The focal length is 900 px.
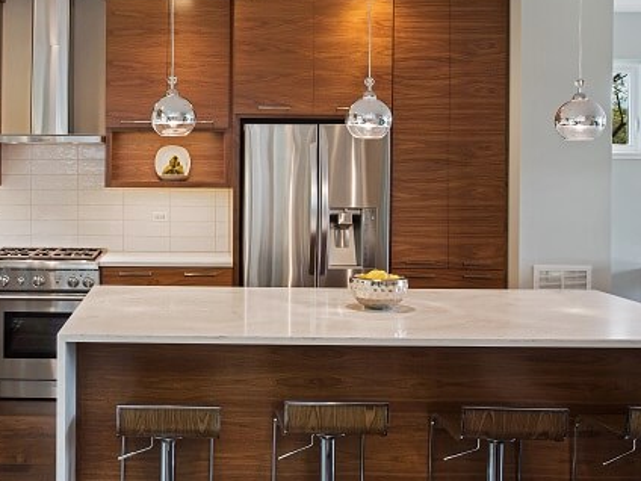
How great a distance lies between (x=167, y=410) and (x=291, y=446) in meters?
0.69

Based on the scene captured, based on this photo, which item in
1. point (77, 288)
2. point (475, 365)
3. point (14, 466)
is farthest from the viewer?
point (77, 288)

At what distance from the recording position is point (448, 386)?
3517mm

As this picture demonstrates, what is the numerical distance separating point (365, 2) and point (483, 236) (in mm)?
1616

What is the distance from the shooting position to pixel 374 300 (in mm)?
3619

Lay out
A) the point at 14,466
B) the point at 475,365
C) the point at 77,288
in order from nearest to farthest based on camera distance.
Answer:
1. the point at 475,365
2. the point at 14,466
3. the point at 77,288

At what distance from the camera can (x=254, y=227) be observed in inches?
216

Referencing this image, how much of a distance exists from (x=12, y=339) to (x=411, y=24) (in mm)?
3172

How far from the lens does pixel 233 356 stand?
3406mm

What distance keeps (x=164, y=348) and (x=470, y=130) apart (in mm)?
2972

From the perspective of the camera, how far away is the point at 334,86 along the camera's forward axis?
561 centimetres

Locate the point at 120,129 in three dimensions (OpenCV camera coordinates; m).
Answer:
(-1.31, -0.73, 5.77)

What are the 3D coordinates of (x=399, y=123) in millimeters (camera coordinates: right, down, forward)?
(480, -725, 5646)

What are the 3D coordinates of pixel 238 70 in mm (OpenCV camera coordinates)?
(-511, -1055, 5531)

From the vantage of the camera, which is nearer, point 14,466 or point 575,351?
point 575,351

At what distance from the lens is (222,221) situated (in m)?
6.24

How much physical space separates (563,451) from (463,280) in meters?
2.17

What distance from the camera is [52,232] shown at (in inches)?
239

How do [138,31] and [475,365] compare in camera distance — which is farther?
[138,31]

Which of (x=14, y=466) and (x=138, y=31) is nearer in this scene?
(x=14, y=466)

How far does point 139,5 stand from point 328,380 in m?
3.27

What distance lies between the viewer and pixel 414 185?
566 cm

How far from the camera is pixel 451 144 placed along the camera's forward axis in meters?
5.67
